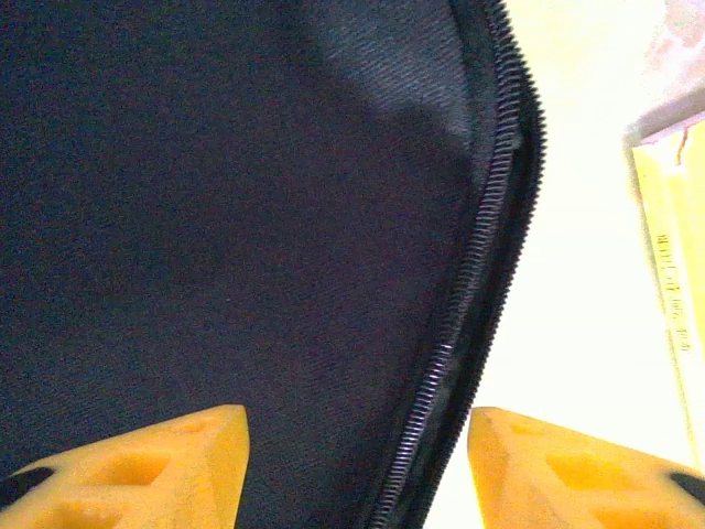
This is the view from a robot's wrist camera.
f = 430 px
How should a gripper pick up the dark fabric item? Pinch its edge gently and lift slowly
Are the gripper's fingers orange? Yes, both gripper fingers are orange.
Any idea how far the surface at (336, 72) is from the table at (573, 276) in millimetres? Roughly is fine. Leave out the unit. 127
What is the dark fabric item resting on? A pale, whitish surface
